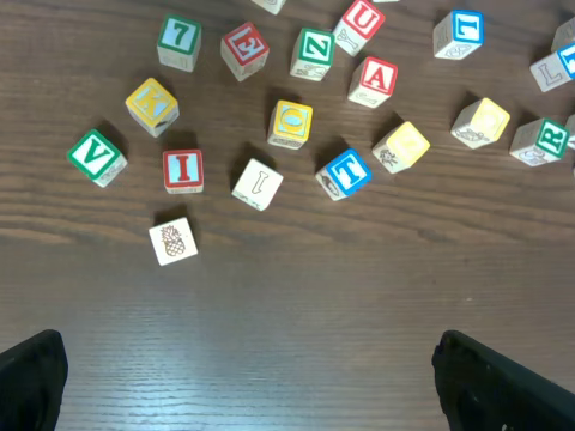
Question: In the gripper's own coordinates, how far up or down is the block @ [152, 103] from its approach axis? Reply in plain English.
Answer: 17 millimetres up in the wrist view.

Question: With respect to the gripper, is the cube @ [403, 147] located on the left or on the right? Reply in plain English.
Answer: Right!

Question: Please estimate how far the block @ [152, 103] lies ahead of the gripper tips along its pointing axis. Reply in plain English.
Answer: 243 millimetres forward.

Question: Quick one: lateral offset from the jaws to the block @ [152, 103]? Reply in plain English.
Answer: Close to 74 millimetres left.

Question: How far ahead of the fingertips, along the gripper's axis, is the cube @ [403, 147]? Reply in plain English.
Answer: 252 millimetres or so.

